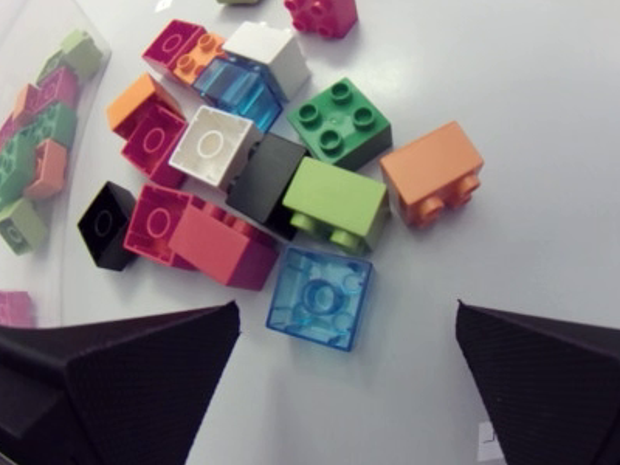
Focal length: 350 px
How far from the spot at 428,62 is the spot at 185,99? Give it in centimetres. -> 13.6 cm
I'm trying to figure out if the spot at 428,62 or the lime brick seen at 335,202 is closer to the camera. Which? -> The lime brick seen at 335,202
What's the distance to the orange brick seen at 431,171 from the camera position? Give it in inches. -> 4.3 in
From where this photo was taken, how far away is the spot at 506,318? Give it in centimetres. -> 7.6 cm
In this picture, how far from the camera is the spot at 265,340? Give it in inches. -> 5.7 in
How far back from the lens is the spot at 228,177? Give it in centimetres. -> 14.2 cm
